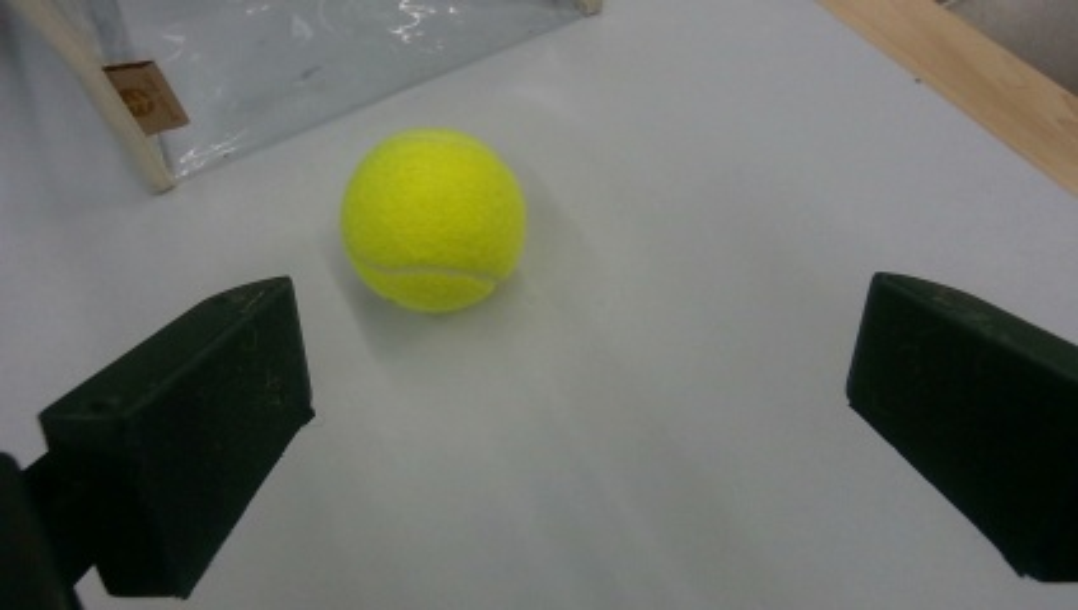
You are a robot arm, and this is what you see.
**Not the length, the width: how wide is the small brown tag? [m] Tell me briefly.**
Around 0.018 m, I'd say.

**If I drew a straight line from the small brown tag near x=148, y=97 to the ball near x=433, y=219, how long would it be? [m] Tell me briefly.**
It comes to 0.139 m.

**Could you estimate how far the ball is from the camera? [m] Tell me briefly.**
0.174 m.

